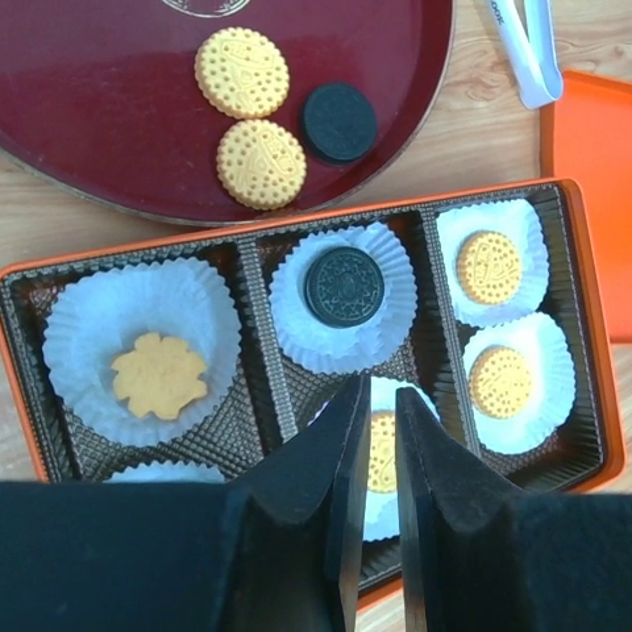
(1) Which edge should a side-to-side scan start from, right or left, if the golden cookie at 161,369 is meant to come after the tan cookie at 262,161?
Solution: right
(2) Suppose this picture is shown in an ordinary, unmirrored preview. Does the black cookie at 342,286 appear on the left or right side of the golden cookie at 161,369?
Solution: right
